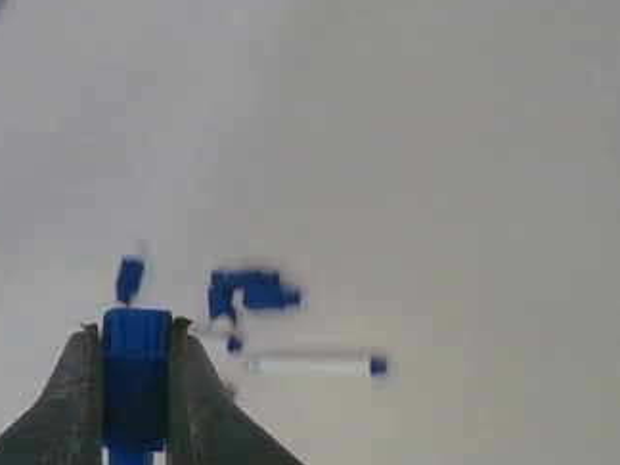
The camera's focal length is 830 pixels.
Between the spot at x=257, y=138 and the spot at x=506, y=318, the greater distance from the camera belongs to the spot at x=257, y=138.
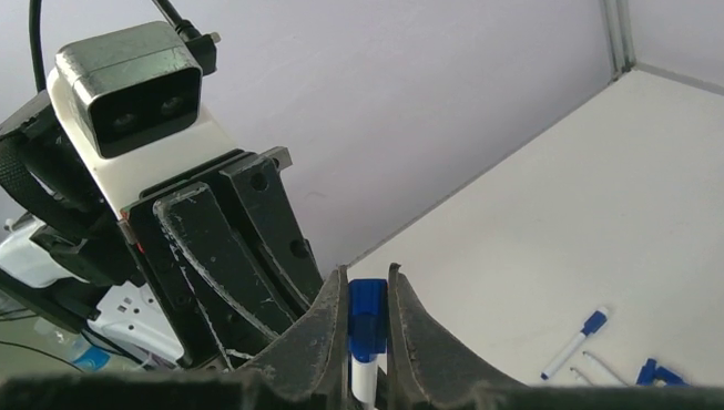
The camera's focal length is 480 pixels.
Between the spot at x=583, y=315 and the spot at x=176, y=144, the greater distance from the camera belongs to the spot at x=583, y=315.
